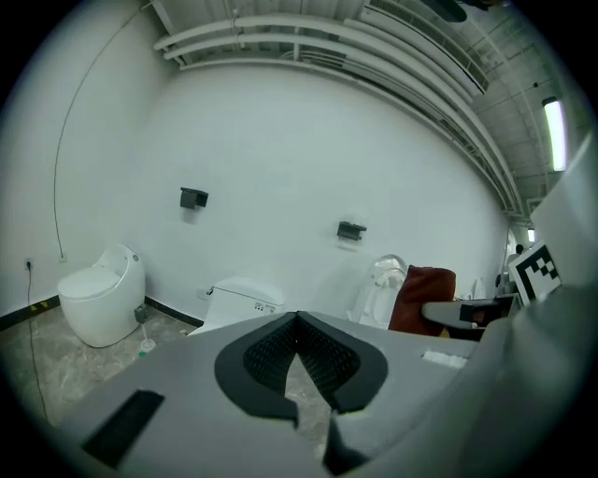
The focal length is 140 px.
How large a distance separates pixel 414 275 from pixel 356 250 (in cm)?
88.7

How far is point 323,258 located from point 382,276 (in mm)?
416

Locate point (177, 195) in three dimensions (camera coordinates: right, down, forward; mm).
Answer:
(-947, -343, 876)

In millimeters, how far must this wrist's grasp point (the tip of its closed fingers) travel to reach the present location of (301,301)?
988

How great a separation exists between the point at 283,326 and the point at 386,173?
1324 millimetres

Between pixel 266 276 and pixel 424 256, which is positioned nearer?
pixel 266 276

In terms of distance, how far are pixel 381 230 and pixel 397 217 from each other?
19.7cm

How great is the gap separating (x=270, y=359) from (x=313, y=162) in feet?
3.595

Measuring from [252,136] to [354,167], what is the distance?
0.813 metres

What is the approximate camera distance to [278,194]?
37.42 inches

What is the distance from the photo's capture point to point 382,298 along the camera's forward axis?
0.820 m

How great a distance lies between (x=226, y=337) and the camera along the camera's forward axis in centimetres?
6.4

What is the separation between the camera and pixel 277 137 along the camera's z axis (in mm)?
922

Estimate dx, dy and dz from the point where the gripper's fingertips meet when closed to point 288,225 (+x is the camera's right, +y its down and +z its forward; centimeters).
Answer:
(-8.7, -15.1, 85.9)

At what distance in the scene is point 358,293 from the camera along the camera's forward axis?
1049 millimetres

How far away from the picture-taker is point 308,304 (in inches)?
39.96

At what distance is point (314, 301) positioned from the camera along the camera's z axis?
101.7 cm

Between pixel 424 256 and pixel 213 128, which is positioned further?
pixel 424 256

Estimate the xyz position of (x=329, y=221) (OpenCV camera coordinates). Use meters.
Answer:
(0.212, -0.127, 0.992)

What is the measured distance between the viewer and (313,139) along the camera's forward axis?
944mm

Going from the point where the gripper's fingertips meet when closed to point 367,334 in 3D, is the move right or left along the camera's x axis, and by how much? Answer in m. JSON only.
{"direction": "right", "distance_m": 0.032}

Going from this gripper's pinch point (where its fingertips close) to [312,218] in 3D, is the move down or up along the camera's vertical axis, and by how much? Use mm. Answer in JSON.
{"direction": "up", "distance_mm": 198}

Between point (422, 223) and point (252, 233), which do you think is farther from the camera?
point (422, 223)

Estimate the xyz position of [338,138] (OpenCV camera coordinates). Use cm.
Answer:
(30.8, -79.9, 95.8)

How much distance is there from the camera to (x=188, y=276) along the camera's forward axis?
0.920 meters
